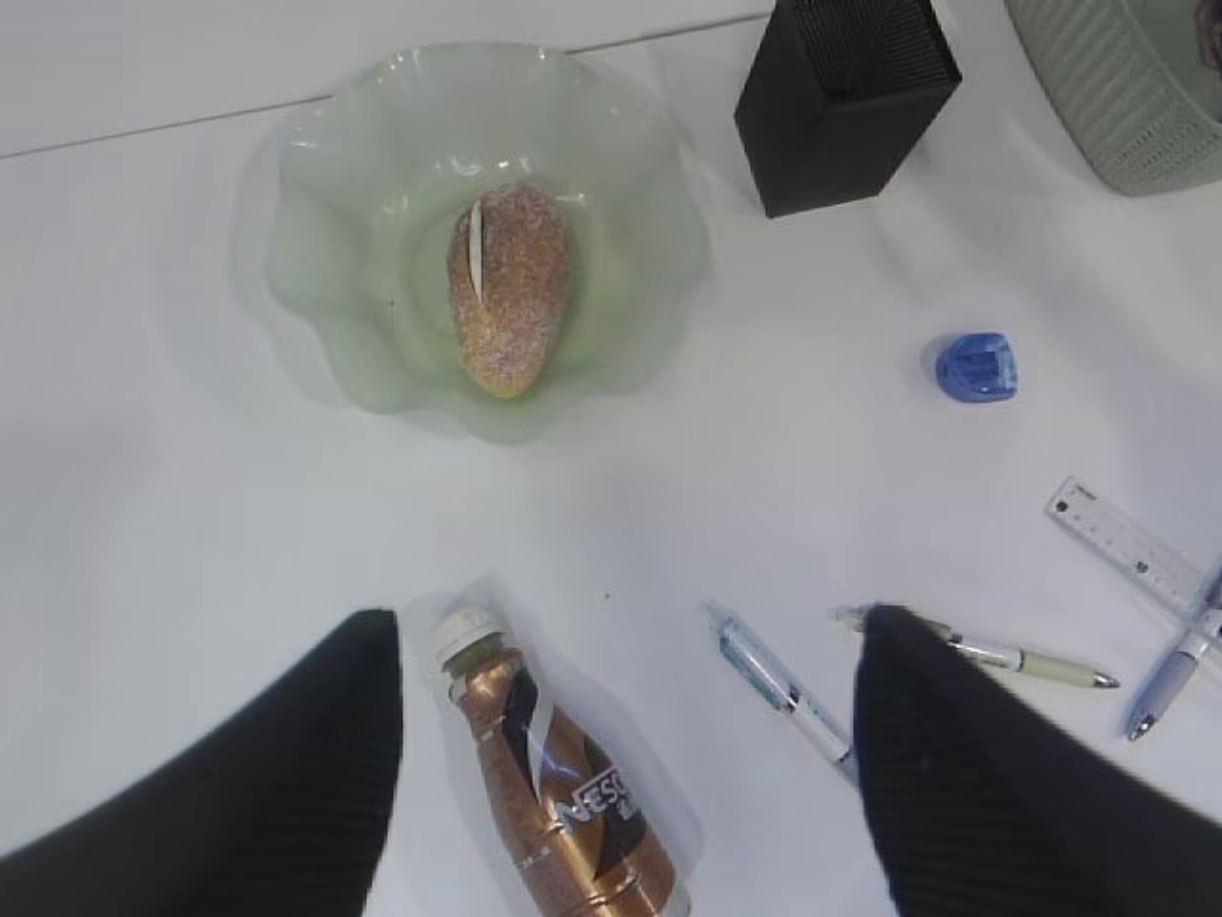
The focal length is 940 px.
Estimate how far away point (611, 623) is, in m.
0.471
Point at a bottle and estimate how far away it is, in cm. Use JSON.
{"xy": [587, 854], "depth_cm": 38.6}
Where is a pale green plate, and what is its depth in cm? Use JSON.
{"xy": [447, 123], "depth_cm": 51.2}
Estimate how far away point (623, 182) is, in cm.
51.3
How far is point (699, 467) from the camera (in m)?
0.500
